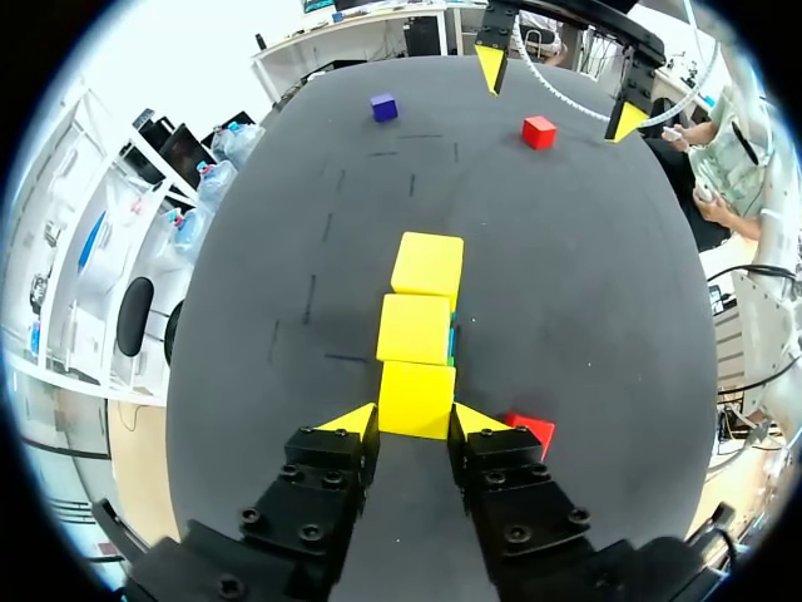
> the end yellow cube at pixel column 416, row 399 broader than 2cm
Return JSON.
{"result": true}
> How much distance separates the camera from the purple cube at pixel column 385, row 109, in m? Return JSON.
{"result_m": 0.288}
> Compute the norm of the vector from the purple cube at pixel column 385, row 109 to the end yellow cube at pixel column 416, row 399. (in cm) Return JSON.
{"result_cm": 36.0}
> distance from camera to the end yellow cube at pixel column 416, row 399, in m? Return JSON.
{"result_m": 0.106}
